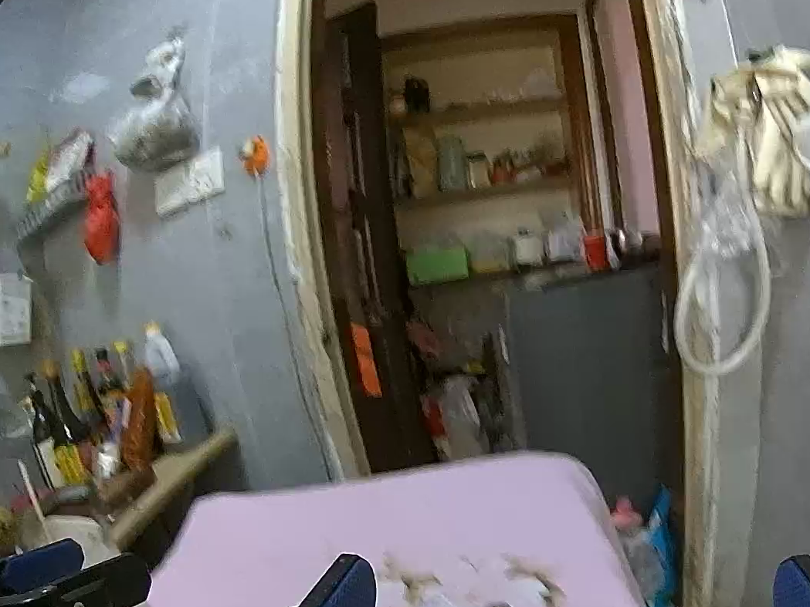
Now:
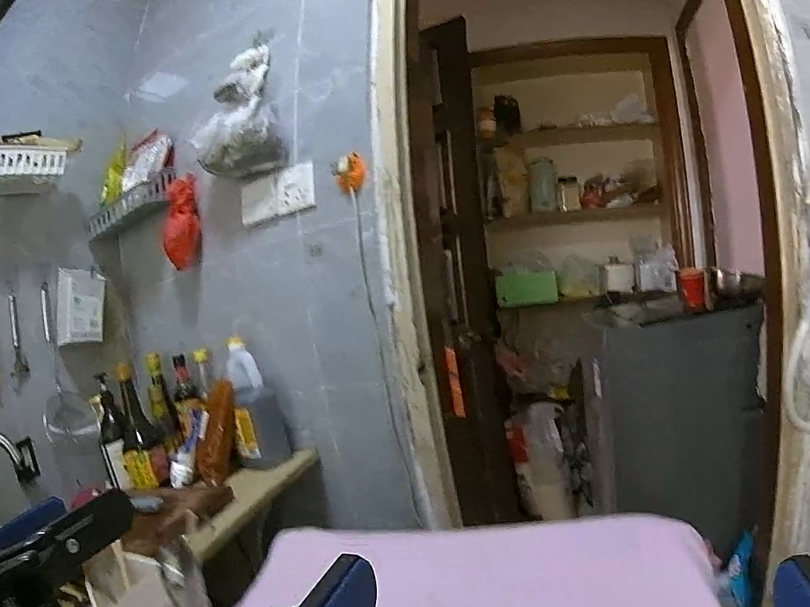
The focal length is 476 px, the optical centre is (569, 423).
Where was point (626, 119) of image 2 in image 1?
[534, 94]
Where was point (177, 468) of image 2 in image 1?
[105, 459]
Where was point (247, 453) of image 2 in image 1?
[168, 438]
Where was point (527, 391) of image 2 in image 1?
[443, 367]
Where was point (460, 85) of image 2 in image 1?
[370, 70]
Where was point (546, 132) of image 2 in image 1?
[455, 111]
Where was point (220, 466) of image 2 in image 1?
[143, 452]
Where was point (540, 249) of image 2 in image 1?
[450, 227]
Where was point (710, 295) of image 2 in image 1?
[613, 256]
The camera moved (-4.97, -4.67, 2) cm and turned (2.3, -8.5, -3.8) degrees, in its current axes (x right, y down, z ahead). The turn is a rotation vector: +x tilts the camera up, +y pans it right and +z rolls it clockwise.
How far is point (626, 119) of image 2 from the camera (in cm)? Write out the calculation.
Match in image 1: (534, 94)
Lens distortion: too large to triangulate
Estimated depth: about 173.1 cm
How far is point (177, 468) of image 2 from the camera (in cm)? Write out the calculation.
Match in image 1: (105, 459)
Lens distortion: too large to triangulate
Estimated depth: about 66.5 cm
